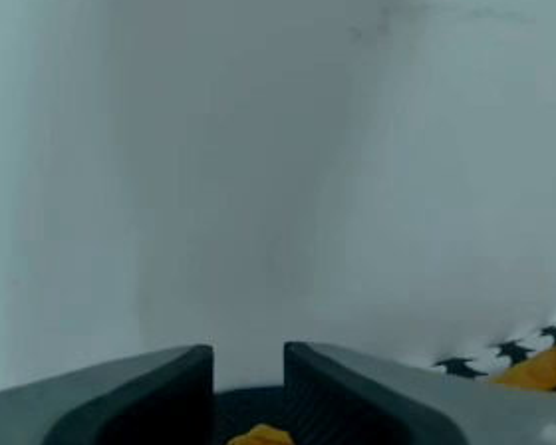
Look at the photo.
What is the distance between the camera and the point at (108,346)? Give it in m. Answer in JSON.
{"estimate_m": 0.222}
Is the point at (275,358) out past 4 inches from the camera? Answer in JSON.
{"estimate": true}
